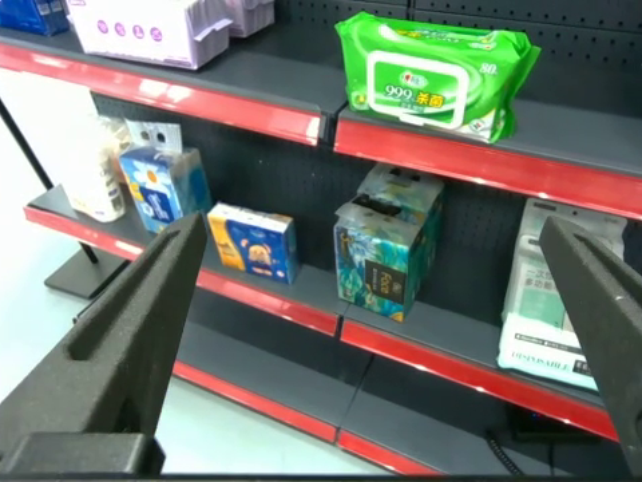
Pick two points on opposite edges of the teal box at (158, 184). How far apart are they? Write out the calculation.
True size ≈ 14.8 cm
Endpoints: (131, 194), (203, 168)
Apparent size = √((203 − 131)² + (194 − 168)²) = 77 px
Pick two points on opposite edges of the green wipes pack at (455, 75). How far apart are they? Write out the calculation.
True size ≈ 19.0 cm
Endpoints: (344, 49), (517, 90)
Apparent size = √((517 − 344)² + (90 − 49)²) = 178 px
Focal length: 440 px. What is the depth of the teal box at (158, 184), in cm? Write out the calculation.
Distance from the camera = focal length × true size / apparent size = 440 × 14.8 / 77 = 84.6 cm
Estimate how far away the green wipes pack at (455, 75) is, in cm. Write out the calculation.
Distance from the camera = focal length × true size / apparent size = 440 × 19.0 / 178 = 47.0 cm
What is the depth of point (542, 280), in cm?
72.1
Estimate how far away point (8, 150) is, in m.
1.798
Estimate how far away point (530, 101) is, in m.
0.567
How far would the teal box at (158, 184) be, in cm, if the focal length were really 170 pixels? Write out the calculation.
Distance from the camera = focal length × true size / apparent size = 170 × 14.8 / 77 = 32.7 cm
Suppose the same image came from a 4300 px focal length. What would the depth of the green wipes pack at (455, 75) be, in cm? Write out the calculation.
Distance from the camera = focal length × true size / apparent size = 4300 × 19.0 / 178 = 459.0 cm
